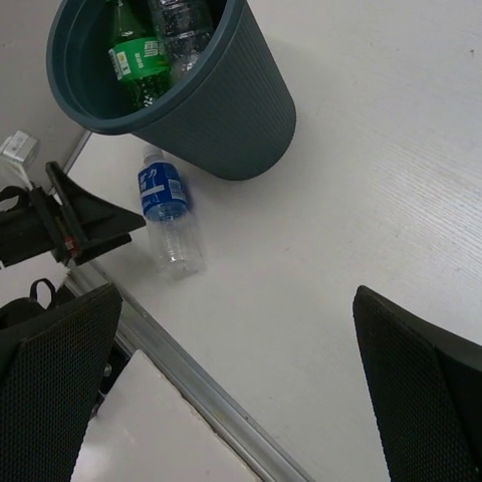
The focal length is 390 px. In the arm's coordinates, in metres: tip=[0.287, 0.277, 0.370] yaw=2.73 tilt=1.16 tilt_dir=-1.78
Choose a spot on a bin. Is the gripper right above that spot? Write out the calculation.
Bin: at (226, 119)
Spot straight below the gripper: (374, 324)
Error right in the picture ≈ -0.112 m
Error up in the picture ≈ 0.203 m
Picture right, in the arm's axes = (cos(yaw), sin(yaw)) = (cos(2.73), sin(2.73)) = (-0.916, 0.400)
Picture up, in the arm's axes = (-sin(yaw), cos(yaw)) = (-0.400, -0.916)
Move = error right * picture right + error up * picture up = -0.112 * (-0.916, 0.400) + 0.203 * (-0.400, -0.916) = (0.021, -0.231) m
New position = tip + move = (0.287, 0.277) + (0.021, -0.231) = (0.308, 0.046) m
Length of the move = sqrt(0.021^2 + (-0.231)^2) = 0.232 m
Lined up (within 0.02 m)? 0.232 >= 0.02, so no
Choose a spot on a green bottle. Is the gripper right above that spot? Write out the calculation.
Green bottle: at (142, 65)
Spot straight below the gripper: (374, 324)
Error right in the picture ≈ -0.198 m
Error up in the picture ≈ 0.270 m
Picture right, in the arm's axes = (cos(yaw), sin(yaw)) = (cos(2.73), sin(2.73)) = (-0.916, 0.400)
Picture up, in the arm's axes = (-sin(yaw), cos(yaw)) = (-0.400, -0.916)
Move = error right * picture right + error up * picture up = -0.198 * (-0.916, 0.400) + 0.270 * (-0.400, -0.916) = (0.073, -0.327) m
New position = tip + move = (0.287, 0.277) + (0.073, -0.327) = (0.360, -0.050) m
Length of the move = sqrt(0.073^2 + (-0.327)^2) = 0.335 m
Lined up (within 0.02 m)? 0.335 >= 0.02, so no
